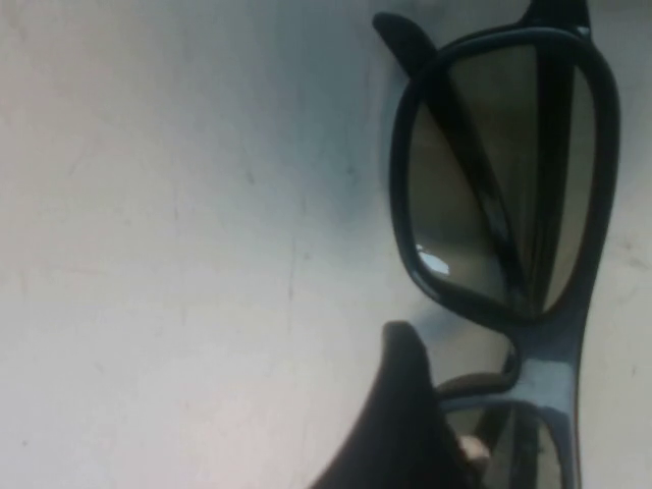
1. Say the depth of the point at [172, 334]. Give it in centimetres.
I'd say 16.0 cm.
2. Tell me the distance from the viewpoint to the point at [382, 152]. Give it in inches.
The camera is 5.9 in from the point at [382, 152].
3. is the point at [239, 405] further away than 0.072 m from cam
Yes
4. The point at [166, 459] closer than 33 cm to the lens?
Yes
